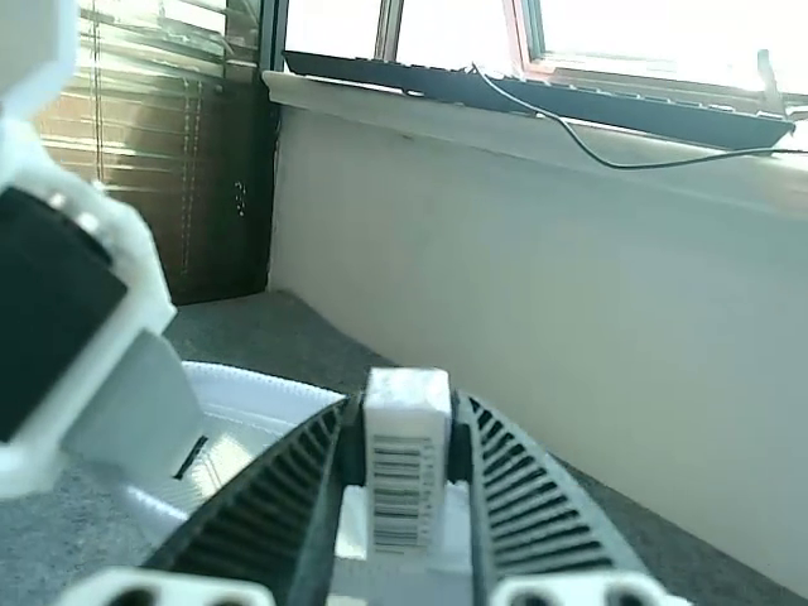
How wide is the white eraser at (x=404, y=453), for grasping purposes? 1.7 centimeters
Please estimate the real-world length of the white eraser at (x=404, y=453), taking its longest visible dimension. 4.1 centimeters
